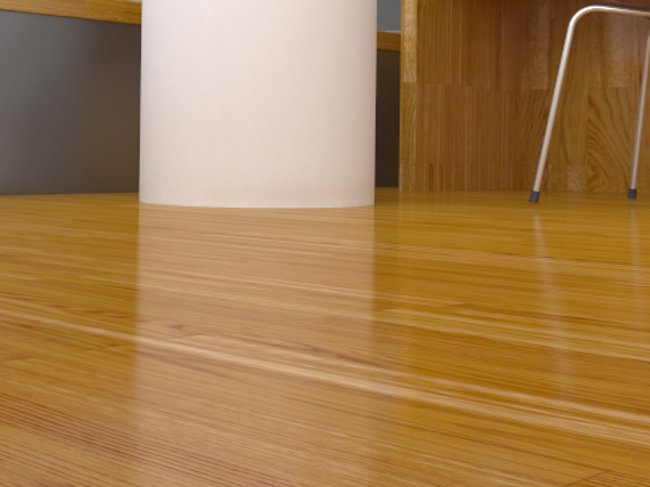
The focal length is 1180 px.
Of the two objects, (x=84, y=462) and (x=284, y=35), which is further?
(x=284, y=35)

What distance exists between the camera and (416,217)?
1740 mm

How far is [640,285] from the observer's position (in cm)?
90

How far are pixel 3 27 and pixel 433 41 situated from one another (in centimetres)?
106

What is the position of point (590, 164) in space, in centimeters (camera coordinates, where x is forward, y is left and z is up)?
(301, -67, 20)

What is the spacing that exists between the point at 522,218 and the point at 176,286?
988 millimetres

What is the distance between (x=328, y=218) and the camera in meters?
1.68

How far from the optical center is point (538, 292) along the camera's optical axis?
0.85 m

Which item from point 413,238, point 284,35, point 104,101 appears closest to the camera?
point 413,238

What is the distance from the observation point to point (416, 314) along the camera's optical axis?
28.4 inches

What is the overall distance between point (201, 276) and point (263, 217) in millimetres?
773

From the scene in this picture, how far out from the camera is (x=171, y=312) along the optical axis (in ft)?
2.35

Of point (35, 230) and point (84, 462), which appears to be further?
point (35, 230)

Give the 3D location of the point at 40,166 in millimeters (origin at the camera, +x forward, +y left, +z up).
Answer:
(2359, 571, 154)

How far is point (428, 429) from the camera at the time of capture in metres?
0.43

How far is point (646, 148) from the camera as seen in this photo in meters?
2.90

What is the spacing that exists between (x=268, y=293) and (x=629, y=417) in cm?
39

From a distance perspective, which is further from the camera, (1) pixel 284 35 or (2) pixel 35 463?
(1) pixel 284 35

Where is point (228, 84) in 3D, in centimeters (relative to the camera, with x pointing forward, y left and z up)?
(194, 16, 26)

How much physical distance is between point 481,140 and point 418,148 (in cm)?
25

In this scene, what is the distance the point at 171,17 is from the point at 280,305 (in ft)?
4.31

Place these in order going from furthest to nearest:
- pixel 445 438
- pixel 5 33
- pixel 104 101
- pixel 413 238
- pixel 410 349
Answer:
pixel 104 101 → pixel 5 33 → pixel 413 238 → pixel 410 349 → pixel 445 438

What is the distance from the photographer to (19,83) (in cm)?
231
